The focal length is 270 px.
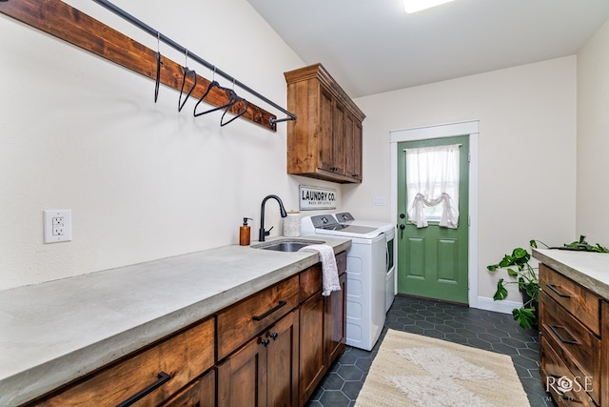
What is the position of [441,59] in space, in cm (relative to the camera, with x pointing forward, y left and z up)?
(269, -139, 146)

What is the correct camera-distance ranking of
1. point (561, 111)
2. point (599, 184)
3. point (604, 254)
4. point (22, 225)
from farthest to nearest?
point (561, 111) → point (599, 184) → point (604, 254) → point (22, 225)

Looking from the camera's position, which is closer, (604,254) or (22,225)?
(22,225)

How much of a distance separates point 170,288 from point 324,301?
1027mm

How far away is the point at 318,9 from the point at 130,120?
1.61 m

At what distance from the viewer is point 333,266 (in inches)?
64.7

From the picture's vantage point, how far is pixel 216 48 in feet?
5.54

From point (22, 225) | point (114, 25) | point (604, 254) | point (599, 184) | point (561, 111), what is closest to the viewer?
point (22, 225)

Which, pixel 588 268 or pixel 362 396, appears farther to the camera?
pixel 362 396

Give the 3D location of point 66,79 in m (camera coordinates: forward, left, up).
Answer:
(1.00, 0.90, 0.47)

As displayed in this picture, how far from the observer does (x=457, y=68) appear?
287cm

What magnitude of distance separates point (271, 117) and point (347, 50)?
1077 millimetres

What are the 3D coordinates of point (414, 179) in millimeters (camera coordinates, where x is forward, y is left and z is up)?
(3299, -1367, 296)

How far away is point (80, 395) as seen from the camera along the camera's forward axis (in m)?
0.53

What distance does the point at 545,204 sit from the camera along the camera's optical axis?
2732 millimetres

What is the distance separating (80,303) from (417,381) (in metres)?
1.90

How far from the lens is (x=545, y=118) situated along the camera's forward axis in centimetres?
273

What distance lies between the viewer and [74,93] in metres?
1.03

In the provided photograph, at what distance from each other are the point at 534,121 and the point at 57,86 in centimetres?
379

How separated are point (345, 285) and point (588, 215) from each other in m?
2.29

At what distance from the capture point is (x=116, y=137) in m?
1.15

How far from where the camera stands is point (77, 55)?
3.39 ft

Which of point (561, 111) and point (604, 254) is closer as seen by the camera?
point (604, 254)
